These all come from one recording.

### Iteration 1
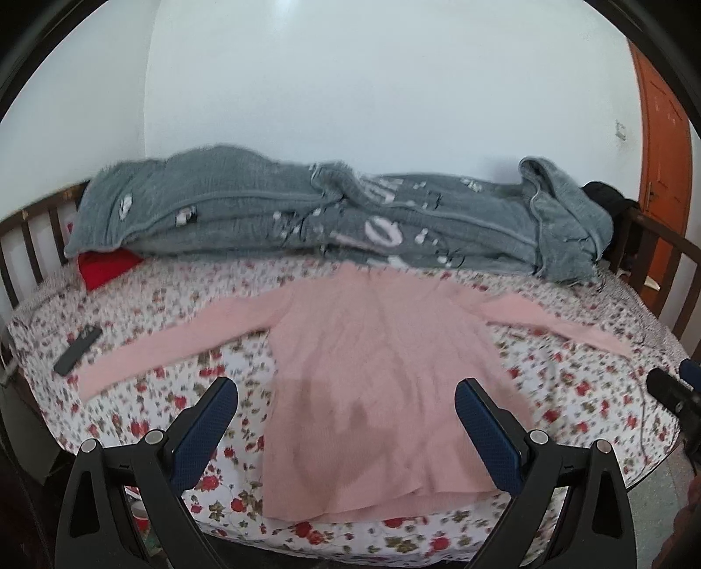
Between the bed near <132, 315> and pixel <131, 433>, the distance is 12 in.
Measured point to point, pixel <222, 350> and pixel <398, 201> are 22 in apart.
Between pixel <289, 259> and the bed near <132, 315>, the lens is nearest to the bed near <132, 315>.
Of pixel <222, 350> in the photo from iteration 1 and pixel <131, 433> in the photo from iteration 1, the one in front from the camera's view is pixel <131, 433> in the photo from iteration 1.

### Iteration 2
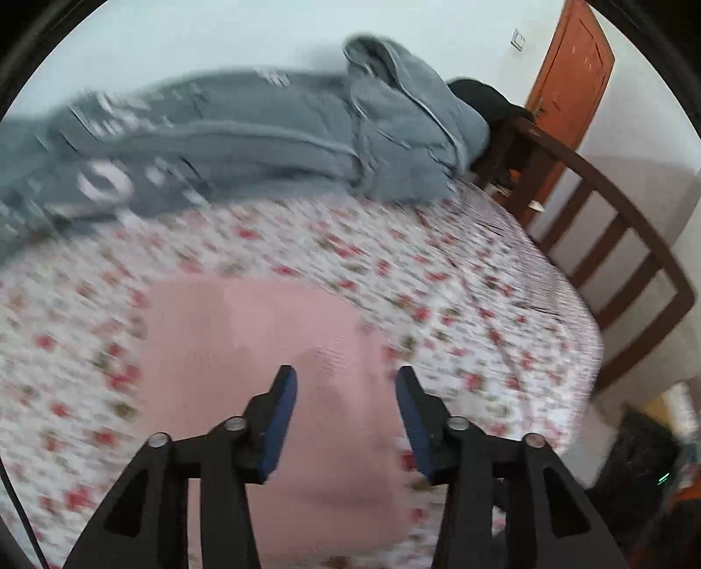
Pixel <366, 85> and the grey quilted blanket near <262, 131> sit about 9 in from each other.
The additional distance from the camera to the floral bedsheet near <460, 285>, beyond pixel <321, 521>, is 9 in.

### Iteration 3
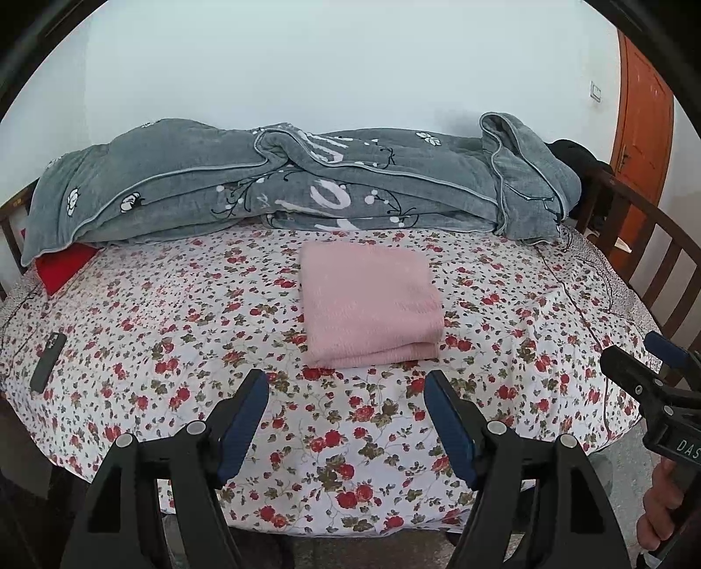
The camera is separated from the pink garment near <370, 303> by 14 in.
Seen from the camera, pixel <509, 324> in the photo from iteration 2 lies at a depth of 14 in.
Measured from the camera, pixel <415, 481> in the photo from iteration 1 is 9 in away.
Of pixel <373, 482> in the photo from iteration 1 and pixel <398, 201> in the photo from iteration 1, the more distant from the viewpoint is pixel <398, 201> in the photo from iteration 1.
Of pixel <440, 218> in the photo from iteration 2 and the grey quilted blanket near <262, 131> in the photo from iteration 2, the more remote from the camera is pixel <440, 218> in the photo from iteration 2.
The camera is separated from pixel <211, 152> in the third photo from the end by 25 in.
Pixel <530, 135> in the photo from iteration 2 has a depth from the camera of 17 in.
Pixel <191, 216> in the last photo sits 22 in from the camera.
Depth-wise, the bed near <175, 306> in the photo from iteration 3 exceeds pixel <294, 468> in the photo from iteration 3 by 6 in.
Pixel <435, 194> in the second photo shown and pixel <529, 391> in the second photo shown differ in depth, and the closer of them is pixel <529, 391> in the second photo shown.
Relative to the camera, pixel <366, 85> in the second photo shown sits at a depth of 16 in.
